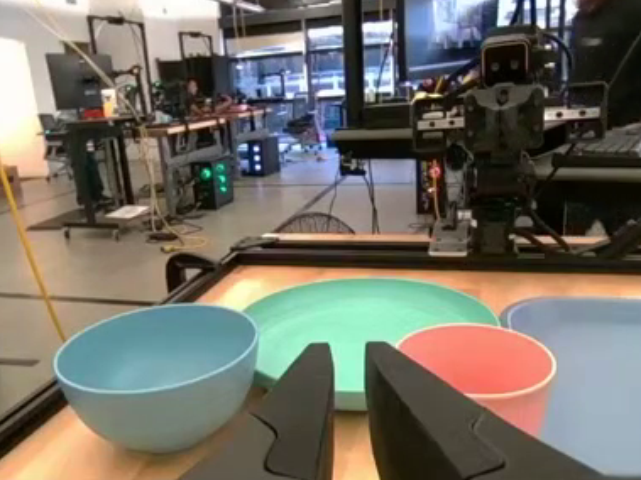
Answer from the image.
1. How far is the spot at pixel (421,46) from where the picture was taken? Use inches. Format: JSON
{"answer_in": 47.3}
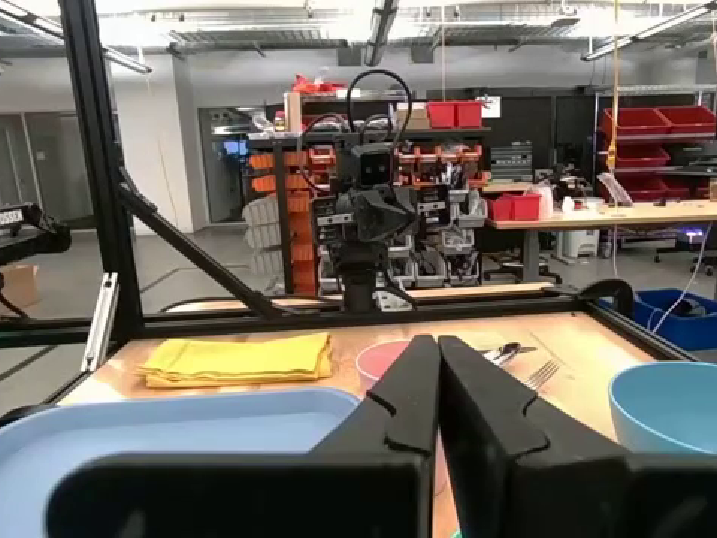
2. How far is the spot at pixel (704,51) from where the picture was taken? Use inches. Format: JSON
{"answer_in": 183.9}
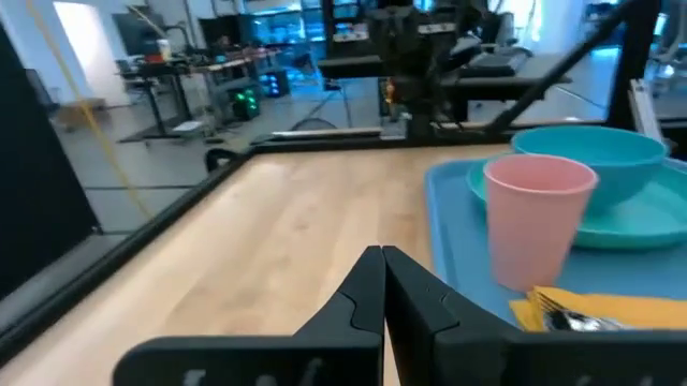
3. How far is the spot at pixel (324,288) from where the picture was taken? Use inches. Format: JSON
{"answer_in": 13.3}
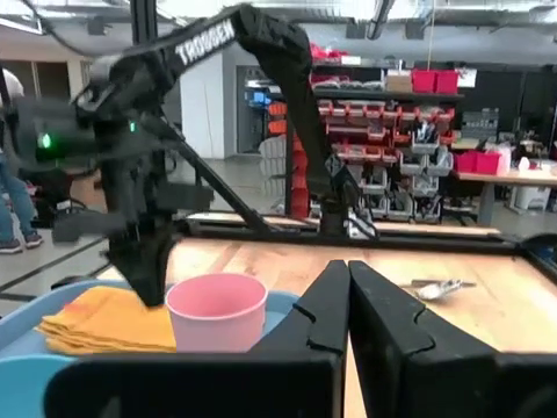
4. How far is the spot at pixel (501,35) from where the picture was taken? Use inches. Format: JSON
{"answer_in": 164.6}
